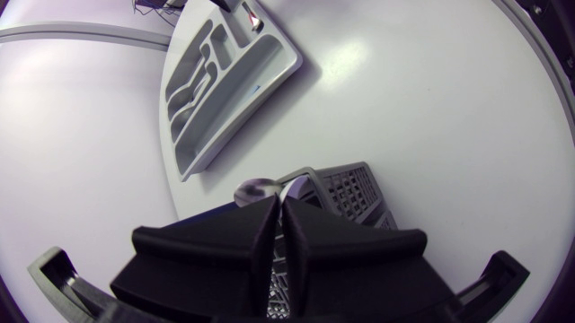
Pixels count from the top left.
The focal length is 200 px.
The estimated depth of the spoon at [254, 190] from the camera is 121 mm.
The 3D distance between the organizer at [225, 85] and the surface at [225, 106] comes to 54 mm.
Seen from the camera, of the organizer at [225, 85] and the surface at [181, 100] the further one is the surface at [181, 100].
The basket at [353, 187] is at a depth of 156 mm.
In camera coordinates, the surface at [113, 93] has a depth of 647 mm.
